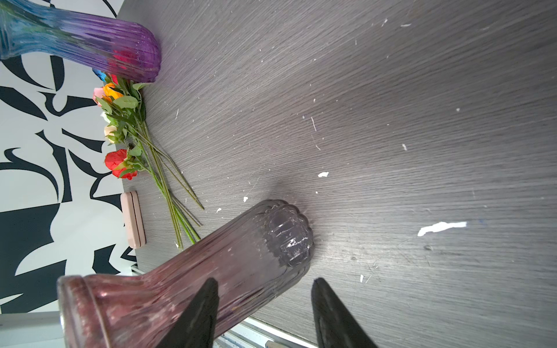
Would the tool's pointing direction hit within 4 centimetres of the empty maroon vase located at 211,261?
No.
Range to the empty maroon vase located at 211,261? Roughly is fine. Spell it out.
Eighteen centimetres.
